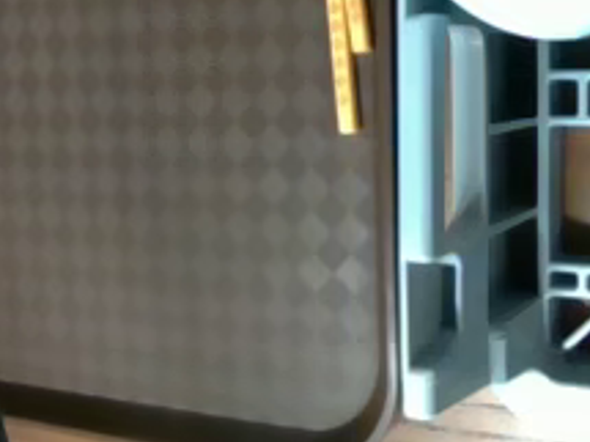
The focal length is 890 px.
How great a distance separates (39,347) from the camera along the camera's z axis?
1.523ft

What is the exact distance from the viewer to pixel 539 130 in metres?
0.297

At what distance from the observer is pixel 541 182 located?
301mm

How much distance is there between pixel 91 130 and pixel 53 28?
0.164 feet

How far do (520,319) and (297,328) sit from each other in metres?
0.118

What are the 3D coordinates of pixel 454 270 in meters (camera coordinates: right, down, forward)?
(0.046, 0.014, 0.252)

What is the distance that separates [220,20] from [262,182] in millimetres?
70

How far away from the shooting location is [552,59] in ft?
0.960

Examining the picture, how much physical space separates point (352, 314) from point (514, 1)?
0.182m

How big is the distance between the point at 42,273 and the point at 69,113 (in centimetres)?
7.8

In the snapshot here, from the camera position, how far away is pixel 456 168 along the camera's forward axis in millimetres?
245

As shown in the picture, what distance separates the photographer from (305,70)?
36.1cm

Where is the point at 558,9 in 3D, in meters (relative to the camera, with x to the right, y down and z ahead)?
(0.065, -0.053, 0.212)

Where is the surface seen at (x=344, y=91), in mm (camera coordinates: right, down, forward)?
(20, -50, 348)

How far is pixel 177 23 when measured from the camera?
39.1cm

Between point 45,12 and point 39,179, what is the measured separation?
0.078m

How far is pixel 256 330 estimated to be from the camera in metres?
0.395

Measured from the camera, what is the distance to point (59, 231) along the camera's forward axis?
0.446m
